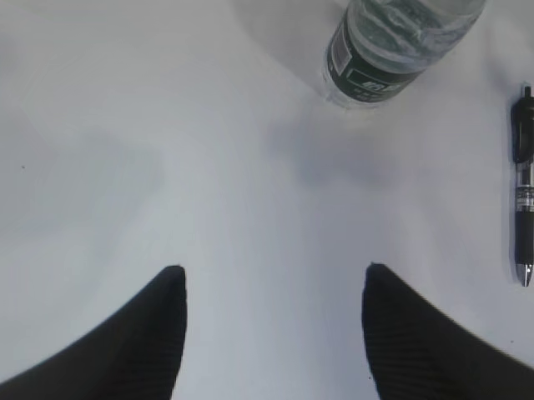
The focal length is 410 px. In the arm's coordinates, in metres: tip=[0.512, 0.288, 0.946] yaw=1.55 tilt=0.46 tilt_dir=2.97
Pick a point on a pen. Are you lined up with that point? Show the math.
Pen: at (523, 108)
Spot straight below the gripper: (253, 253)
Error right in the picture: about 0.188 m
Error up in the picture: about 0.103 m
Picture right, in the arm's axes = (cos(yaw), sin(yaw)) = (cos(1.55), sin(1.55)) = (0.021, 1.000)
Picture up, in the arm's axes = (-sin(yaw), cos(yaw)) = (-1.000, 0.021)
Move = error right * picture right + error up * picture up = 0.188 * (0.021, 1.000) + 0.103 * (-1.000, 0.021) = (-0.099, 0.190) m
Goal = tip + move = (0.512, 0.288) + (-0.099, 0.190) = (0.413, 0.478) m
Distance to move = sqrt((-0.099)^2 + 0.190^2) = 0.214 m
Lined up (within 0.02 m)? 0.214 >= 0.02, so no
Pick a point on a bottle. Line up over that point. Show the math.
Bottle: at (386, 41)
Spot straight below the gripper: (253, 253)
Error right in the picture: about 0.058 m
Error up in the picture: about 0.107 m
Picture right, in the arm's axes = (cos(yaw), sin(yaw)) = (cos(1.55), sin(1.55)) = (0.021, 1.000)
Picture up, in the arm's axes = (-sin(yaw), cos(yaw)) = (-1.000, 0.021)
Move = error right * picture right + error up * picture up = 0.058 * (0.021, 1.000) + 0.107 * (-1.000, 0.021) = (-0.106, 0.060) m
Goal = tip + move = (0.512, 0.288) + (-0.106, 0.060) = (0.406, 0.348) m
Distance to move = sqrt((-0.106)^2 + 0.060^2) = 0.122 m
Lined up before the move (within 0.02 m)? 0.122 >= 0.02, so no
